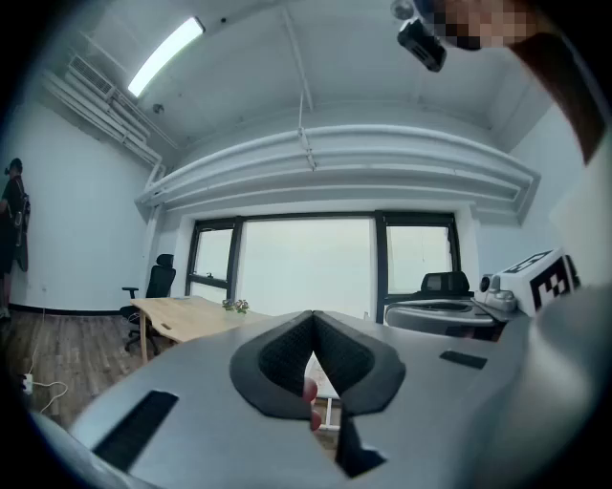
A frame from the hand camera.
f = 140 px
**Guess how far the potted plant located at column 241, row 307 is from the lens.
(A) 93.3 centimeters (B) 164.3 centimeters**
(A)

